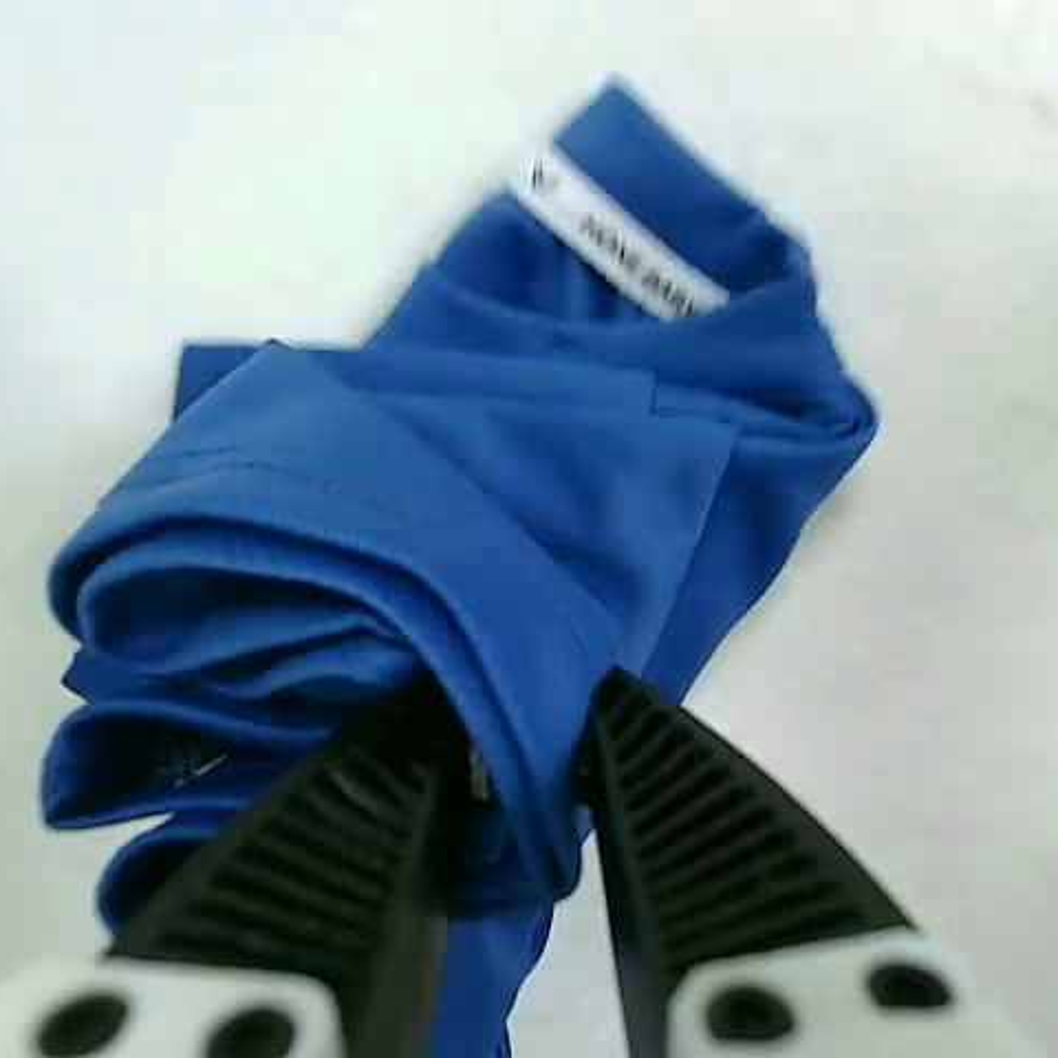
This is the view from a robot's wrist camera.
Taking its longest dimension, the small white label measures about 4.3 cm.
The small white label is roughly 1.2 cm across.
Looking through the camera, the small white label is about 19.3 cm away.
